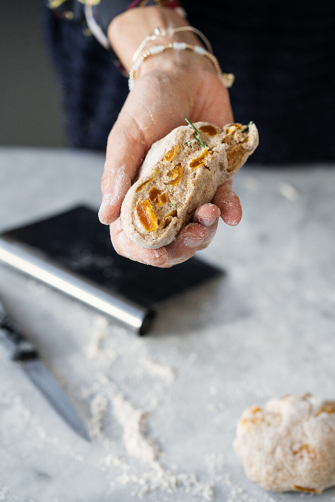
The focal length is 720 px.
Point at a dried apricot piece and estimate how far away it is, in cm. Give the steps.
Pixel: (146, 215)
Edge pixels: (141, 200), (152, 230)
Apparent size = sqrt((152 - 141)**2 + (230 - 200)**2) = 32 px
True size ~ 1.8 cm
Depth = focal length * true size / apparent size = 720 * 1.8 / 32 = 40.5 cm
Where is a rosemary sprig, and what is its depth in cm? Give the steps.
Pixel: (196, 134)
Edge pixels: (185, 117), (205, 147)
Apparent size = sqrt((205 - 185)**2 + (147 - 117)**2) = 36 px
True size ~ 2.3 cm
Depth = focal length * true size / apparent size = 720 * 2.3 / 36 = 46.0 cm
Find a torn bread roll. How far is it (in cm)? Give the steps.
Pixel: (183, 178)
Edge pixels: (126, 234), (252, 123)
Apparent size = sqrt((252 - 126)**2 + (234 - 123)**2) = 168 px
True size ~ 10.1 cm
Depth = focal length * true size / apparent size = 720 * 10.1 / 168 = 43.3 cm
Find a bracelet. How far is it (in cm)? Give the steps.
Pixel: (180, 46)
Edge pixels: (138, 58), (234, 75)
Apparent size = sqrt((234 - 138)**2 + (75 - 58)**2) = 97 px
True size ~ 7.2 cm
Depth = focal length * true size / apparent size = 720 * 7.2 / 97 = 53.4 cm
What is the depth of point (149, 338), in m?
0.54
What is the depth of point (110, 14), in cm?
58.1
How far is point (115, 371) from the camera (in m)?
0.51
